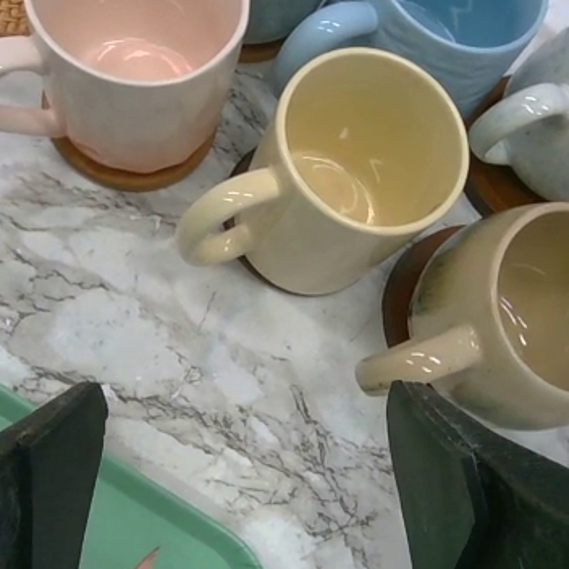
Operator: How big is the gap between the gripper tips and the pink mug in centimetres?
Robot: 22
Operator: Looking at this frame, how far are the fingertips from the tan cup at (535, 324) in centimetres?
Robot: 23
